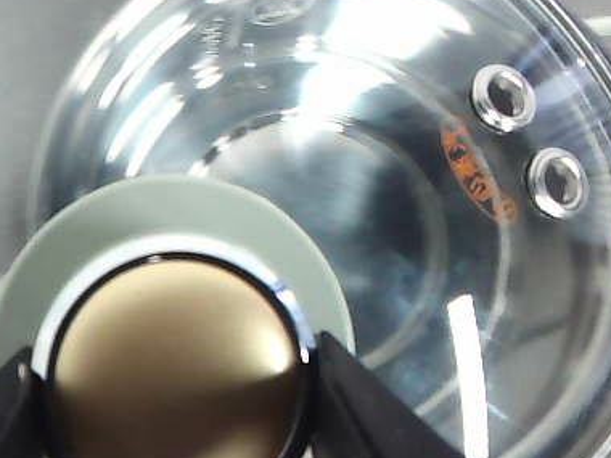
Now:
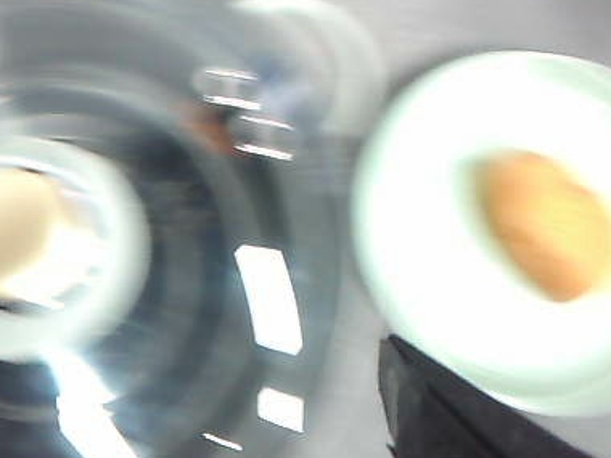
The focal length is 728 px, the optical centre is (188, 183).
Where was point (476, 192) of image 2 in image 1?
out of view
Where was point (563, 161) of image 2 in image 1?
out of view
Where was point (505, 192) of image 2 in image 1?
out of view
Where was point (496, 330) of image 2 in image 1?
out of view
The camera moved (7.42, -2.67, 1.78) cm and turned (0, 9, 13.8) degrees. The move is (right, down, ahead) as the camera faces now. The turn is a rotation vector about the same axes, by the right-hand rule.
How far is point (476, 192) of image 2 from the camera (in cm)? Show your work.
In image 1: out of view, so can't triangulate
Depth by eye: about 43.3 cm
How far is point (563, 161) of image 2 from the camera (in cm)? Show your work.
In image 1: out of view, so can't triangulate
Depth by eye: about 44.7 cm
